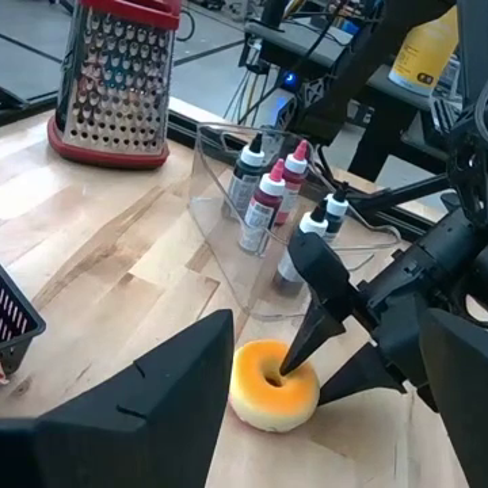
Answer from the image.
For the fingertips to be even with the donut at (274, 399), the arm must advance 191 mm.
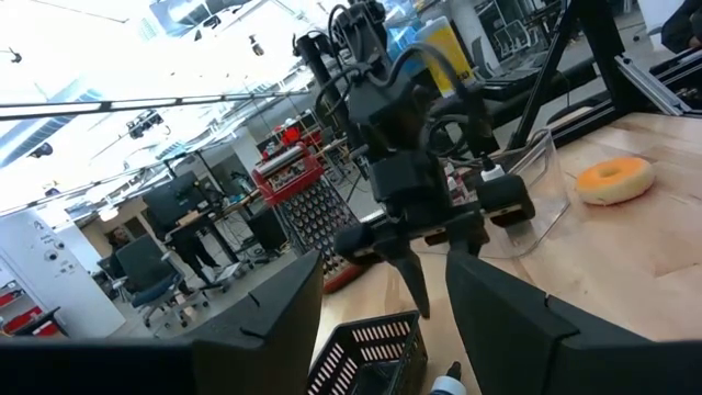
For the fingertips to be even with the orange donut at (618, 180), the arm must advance 313 mm.
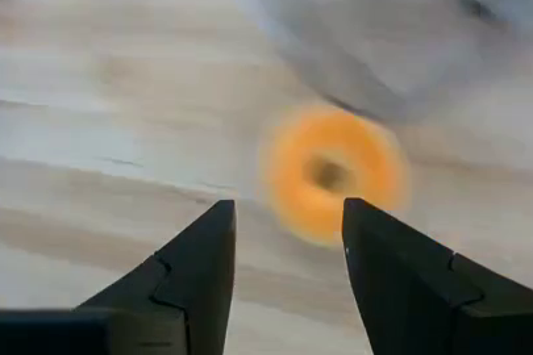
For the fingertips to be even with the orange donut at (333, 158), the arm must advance 132 mm.
